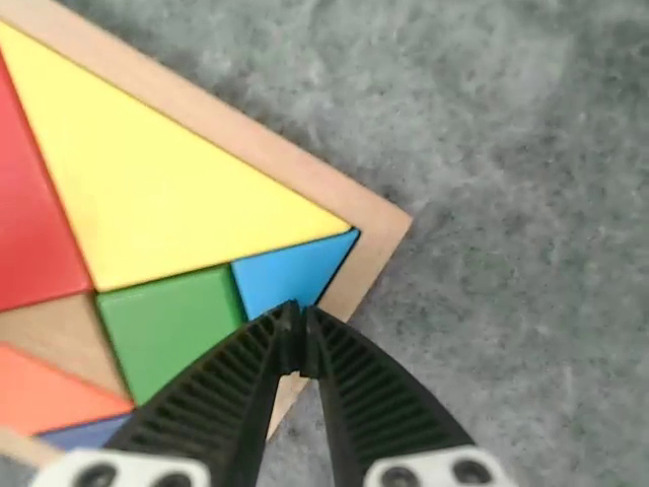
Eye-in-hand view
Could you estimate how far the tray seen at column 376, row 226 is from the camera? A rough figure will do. 5 in
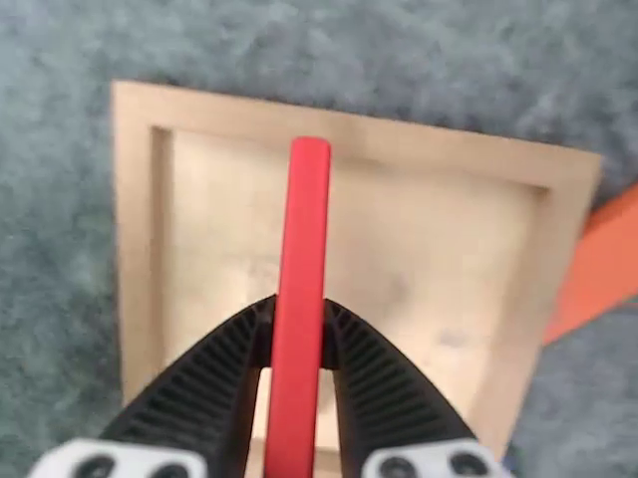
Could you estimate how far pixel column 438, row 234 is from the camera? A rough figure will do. 5 in
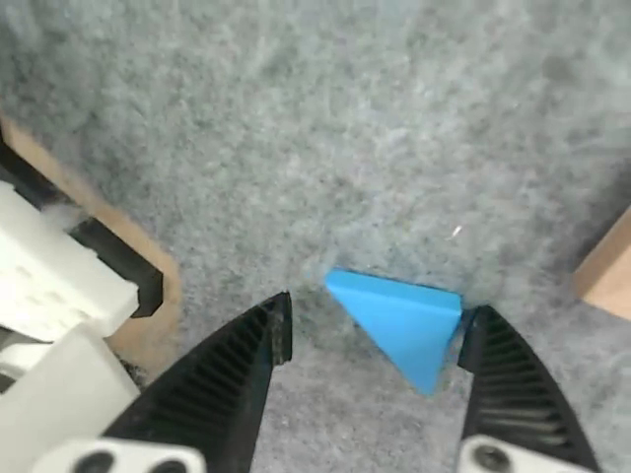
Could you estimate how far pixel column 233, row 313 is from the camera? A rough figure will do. 5 in
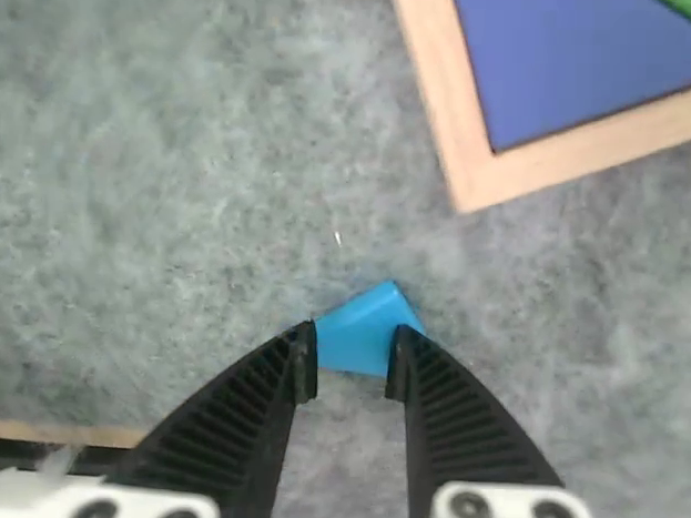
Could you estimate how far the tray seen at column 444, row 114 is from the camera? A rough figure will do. 4 in
